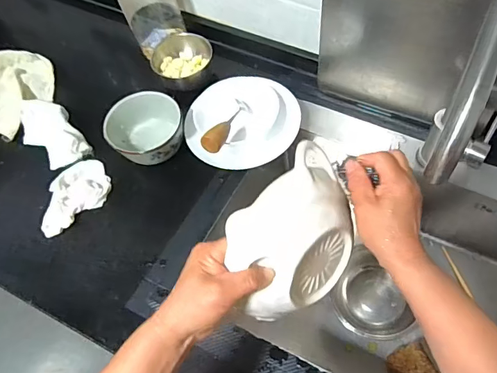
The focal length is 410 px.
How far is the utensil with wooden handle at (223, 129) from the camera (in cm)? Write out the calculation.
Edges: (246, 103), (205, 150)
Physical size ≈ 10.2 cm
Size in pixels = √((246 - 205)² + (150 - 103)²) = 62 px
Distance from the camera = focal length · physical size / size in pixels = 410 · 10.2 / 62 = 67.5 cm
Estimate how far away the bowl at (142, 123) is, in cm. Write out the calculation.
Edges: (102, 128), (182, 128)
Physical size ≈ 13.3 cm
Size in pixels = 182 - 102 = 80 px
Distance from the camera = focal length · physical size / size in pixels = 410 · 13.3 / 80 = 68.2 cm
